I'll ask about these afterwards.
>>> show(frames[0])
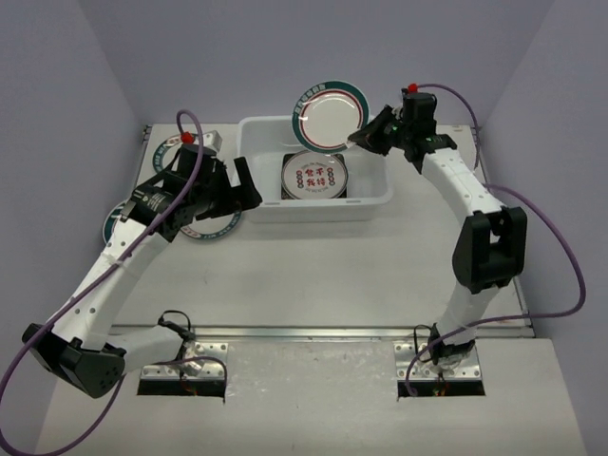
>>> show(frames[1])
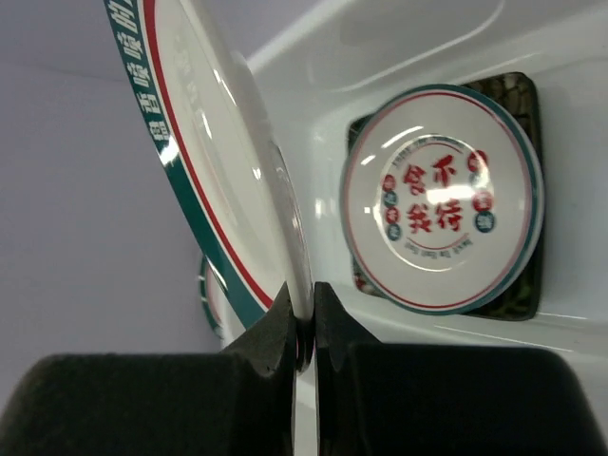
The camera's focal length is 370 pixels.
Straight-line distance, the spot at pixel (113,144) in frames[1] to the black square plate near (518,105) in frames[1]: 69.8 cm.
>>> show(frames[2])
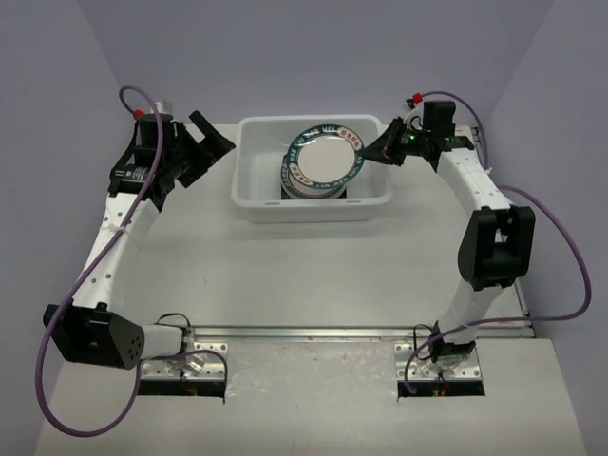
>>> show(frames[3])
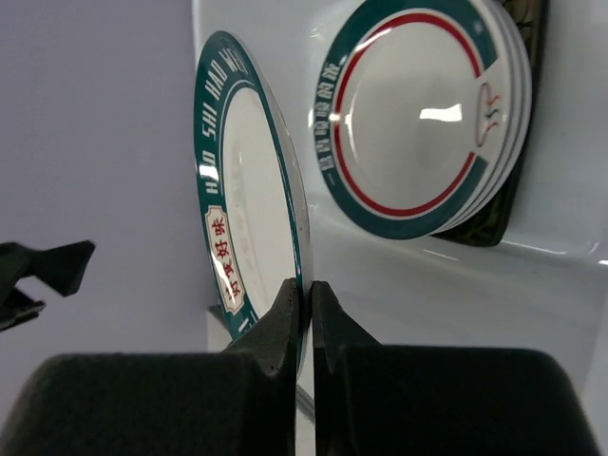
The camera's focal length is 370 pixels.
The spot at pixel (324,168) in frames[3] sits 37.6 cm from the camera.
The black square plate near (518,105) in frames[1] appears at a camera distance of 26.9 cm.
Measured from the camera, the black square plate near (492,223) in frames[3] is 27.3 cm away.
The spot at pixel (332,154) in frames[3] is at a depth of 37.0 cm.
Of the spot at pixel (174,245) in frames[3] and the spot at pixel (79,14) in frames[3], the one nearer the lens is the spot at pixel (79,14) in frames[3].
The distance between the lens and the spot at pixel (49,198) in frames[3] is 68.8 cm.
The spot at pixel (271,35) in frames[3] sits 53.0 cm from the camera.
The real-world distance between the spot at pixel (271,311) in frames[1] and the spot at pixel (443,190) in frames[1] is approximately 24.4 cm.
